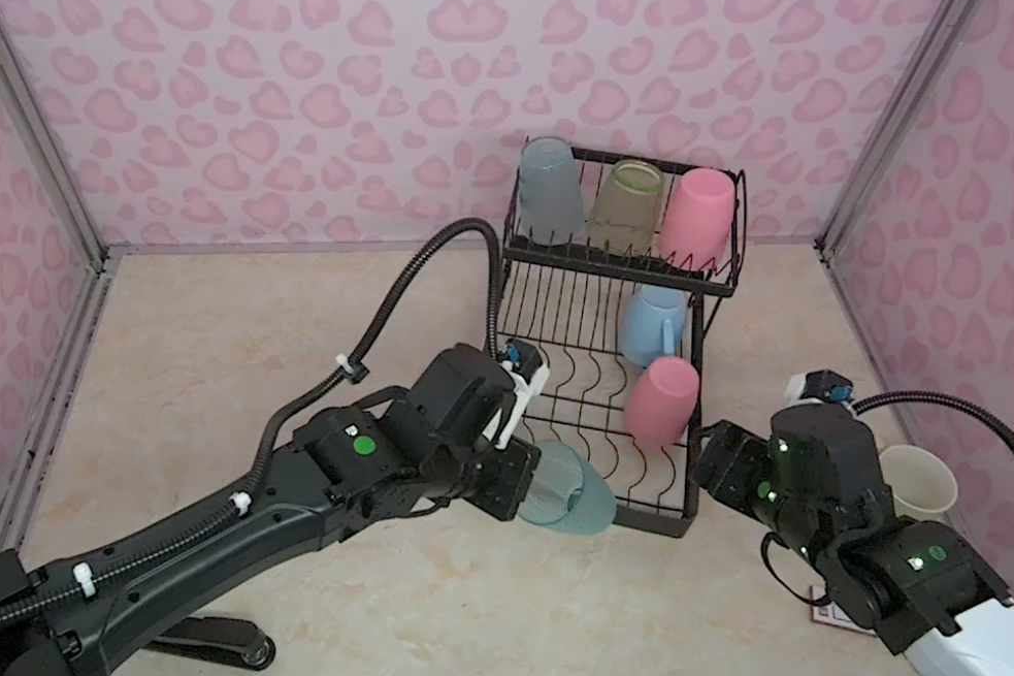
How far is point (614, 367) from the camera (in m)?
1.066
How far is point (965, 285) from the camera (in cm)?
98.0
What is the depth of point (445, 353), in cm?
56.9
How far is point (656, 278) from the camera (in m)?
0.861
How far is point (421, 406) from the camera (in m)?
0.570
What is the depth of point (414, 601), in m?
0.877
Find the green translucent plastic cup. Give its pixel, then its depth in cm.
(620, 226), 93.8 cm
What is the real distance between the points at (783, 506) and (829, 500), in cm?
6.5
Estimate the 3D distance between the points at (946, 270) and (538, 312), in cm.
53.5
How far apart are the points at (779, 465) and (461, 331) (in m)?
0.569
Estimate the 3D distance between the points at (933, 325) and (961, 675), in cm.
70.2
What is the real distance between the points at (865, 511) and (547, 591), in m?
0.413
